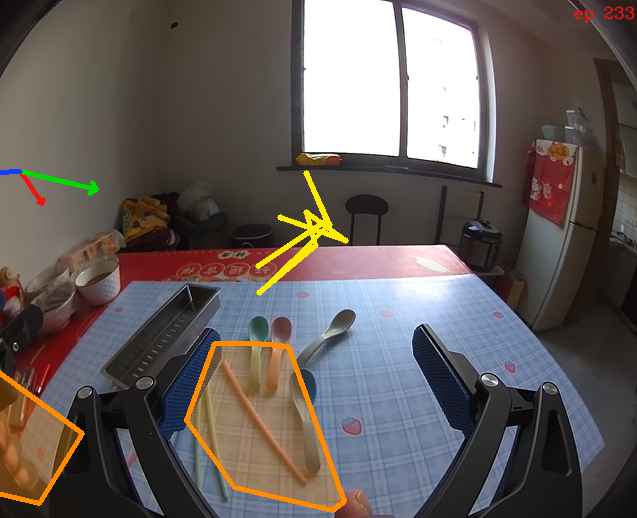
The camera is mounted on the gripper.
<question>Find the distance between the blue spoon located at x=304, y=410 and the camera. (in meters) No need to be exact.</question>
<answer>0.27</answer>
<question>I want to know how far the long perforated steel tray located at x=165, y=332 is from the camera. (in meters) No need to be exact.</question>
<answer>0.40</answer>
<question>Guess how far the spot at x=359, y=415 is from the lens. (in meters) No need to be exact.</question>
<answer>0.27</answer>
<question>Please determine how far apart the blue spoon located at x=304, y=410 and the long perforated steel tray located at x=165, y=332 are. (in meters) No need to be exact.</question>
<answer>0.31</answer>
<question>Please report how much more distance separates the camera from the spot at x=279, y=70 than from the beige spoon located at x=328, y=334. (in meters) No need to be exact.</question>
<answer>0.67</answer>
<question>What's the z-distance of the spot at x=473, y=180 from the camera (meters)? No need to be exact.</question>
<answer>1.34</answer>
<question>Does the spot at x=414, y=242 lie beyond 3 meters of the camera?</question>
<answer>Nope.</answer>
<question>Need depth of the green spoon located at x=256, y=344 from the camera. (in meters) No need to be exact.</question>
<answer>0.37</answer>
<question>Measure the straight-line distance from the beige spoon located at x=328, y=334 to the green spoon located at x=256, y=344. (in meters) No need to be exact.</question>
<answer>0.12</answer>
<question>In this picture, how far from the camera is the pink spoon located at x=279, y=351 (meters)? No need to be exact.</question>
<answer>0.36</answer>
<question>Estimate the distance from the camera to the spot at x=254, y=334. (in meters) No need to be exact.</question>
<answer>0.40</answer>
